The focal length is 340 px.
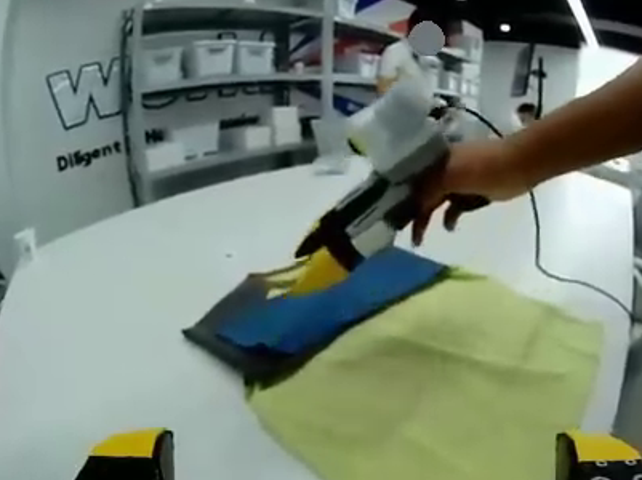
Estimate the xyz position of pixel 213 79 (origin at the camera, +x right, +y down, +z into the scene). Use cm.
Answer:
(-71.3, -104.4, 195.1)

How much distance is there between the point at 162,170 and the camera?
195.5 centimetres

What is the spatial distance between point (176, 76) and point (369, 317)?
7.034 ft

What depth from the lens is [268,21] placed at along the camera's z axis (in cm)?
239.4

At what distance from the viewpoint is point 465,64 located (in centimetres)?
424.2

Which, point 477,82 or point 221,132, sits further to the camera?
point 477,82

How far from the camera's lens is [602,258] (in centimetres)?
50.6

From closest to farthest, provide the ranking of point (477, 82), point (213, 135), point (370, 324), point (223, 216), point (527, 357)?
1. point (527, 357)
2. point (370, 324)
3. point (223, 216)
4. point (213, 135)
5. point (477, 82)

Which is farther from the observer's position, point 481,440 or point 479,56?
point 479,56

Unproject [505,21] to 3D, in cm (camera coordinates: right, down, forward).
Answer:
(282.7, -381.5, 421.2)

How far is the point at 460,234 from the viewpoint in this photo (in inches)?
24.46

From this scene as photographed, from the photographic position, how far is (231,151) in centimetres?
239.6

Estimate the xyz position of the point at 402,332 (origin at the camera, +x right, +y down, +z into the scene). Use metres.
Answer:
(0.088, 0.100, 0.354)

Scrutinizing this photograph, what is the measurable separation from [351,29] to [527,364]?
10.553 feet

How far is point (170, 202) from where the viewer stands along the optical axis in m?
0.976

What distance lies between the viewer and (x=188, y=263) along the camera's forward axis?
55.9cm

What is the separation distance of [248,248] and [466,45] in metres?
5.184

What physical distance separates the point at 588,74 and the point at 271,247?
5951 millimetres

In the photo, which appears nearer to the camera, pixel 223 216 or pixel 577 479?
pixel 577 479

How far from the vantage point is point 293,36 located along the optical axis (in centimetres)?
289.2

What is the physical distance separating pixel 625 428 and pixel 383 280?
355 millimetres

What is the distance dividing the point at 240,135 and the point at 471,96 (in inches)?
137.14

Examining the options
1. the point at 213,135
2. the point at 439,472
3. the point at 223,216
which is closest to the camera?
the point at 439,472
